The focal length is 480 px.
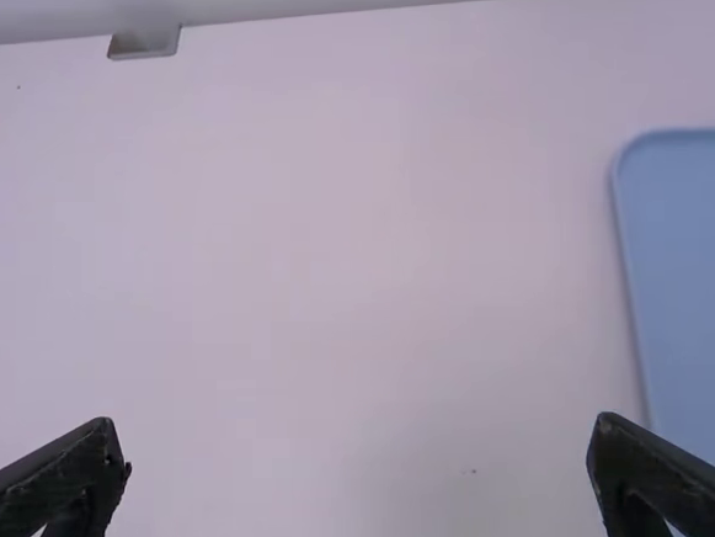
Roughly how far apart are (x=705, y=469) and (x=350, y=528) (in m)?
0.227

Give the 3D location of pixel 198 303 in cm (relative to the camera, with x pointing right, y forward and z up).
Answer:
(-10.5, 31.8, -2.3)

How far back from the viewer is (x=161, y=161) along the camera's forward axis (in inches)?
14.35

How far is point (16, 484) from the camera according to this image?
67 millimetres

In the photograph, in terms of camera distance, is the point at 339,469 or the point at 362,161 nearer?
the point at 339,469

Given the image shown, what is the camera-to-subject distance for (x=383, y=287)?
306mm

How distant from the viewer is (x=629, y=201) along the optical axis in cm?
30.3

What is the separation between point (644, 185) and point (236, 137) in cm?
28.3

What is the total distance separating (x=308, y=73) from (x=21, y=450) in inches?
12.92

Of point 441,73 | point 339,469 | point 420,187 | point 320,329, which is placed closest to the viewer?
point 339,469

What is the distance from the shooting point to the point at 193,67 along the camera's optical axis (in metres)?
0.396

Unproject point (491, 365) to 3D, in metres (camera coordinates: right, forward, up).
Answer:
(0.078, 0.281, -0.056)

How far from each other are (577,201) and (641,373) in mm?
112

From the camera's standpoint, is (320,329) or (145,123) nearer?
(320,329)

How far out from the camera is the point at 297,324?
11.99 inches

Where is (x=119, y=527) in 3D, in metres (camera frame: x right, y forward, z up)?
(-0.137, 0.274, -0.149)

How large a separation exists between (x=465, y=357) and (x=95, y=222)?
280 millimetres

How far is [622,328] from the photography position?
27.9 cm

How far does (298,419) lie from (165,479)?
0.085 meters

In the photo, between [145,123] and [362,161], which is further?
[145,123]

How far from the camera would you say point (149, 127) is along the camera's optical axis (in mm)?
379

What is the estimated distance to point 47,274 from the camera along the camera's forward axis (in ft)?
1.118

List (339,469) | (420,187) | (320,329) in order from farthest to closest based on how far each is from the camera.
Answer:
(420,187) > (320,329) > (339,469)
